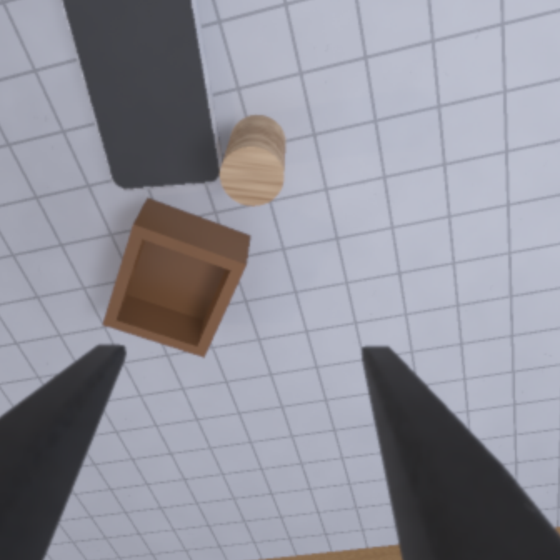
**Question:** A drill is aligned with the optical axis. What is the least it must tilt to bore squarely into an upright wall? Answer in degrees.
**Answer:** roughly 56 deg

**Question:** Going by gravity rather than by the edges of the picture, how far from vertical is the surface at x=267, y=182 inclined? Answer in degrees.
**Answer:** roughly 90 deg

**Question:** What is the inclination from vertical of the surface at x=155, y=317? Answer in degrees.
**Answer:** roughly 0 deg

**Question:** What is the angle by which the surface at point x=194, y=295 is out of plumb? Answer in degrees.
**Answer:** roughly 90 deg

